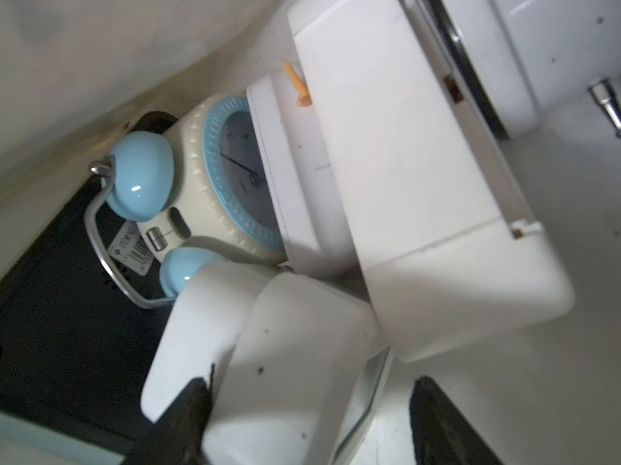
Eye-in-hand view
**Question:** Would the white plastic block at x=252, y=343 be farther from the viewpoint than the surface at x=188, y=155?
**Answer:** nope

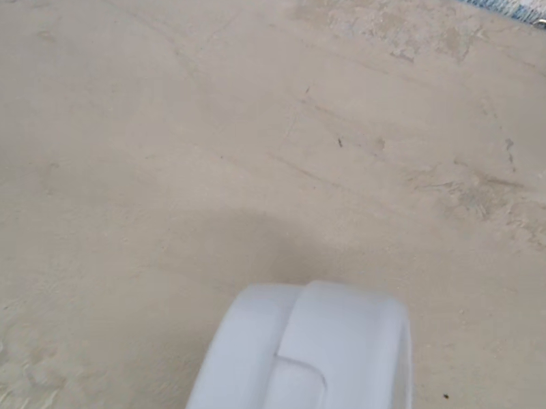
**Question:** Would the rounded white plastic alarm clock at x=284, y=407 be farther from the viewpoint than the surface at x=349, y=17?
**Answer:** nope

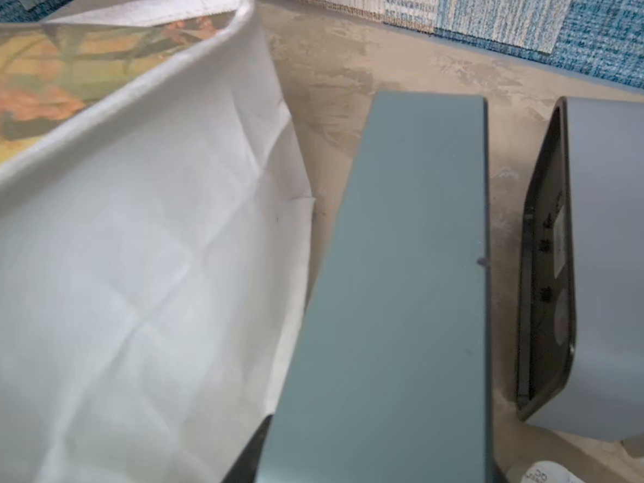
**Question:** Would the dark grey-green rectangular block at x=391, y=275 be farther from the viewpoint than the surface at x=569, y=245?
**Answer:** nope

